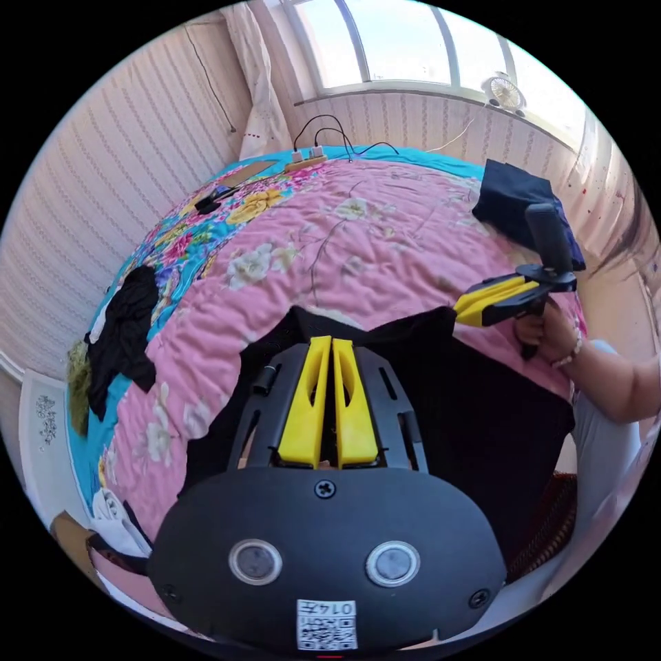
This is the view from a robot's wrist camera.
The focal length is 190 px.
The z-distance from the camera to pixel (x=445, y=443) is 17.6 cm.
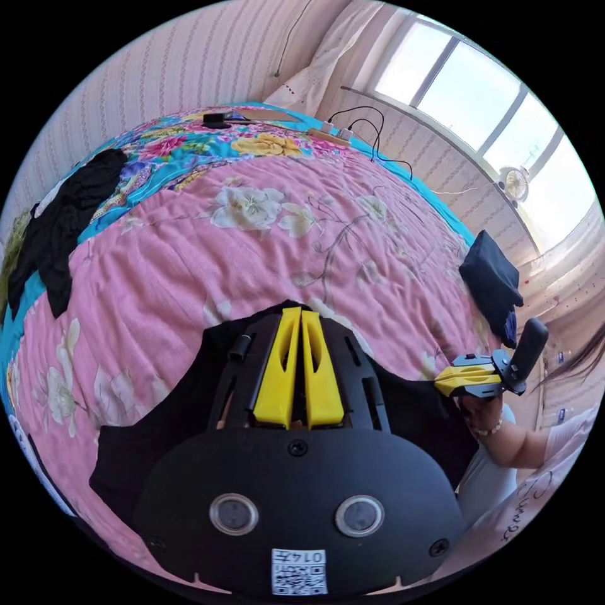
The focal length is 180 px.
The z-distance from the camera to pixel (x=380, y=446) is 4.4 cm.
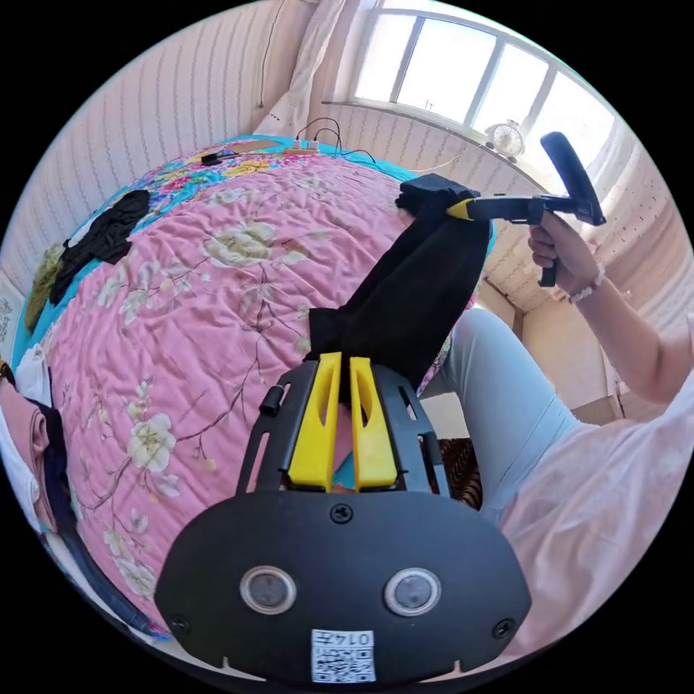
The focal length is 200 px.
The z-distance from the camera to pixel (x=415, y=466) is 6.2 cm.
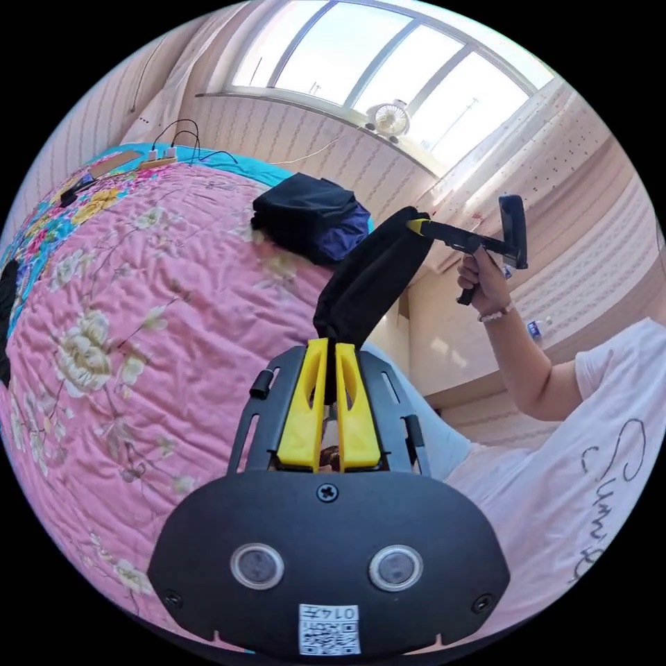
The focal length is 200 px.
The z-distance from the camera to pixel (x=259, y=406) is 7.5 cm.
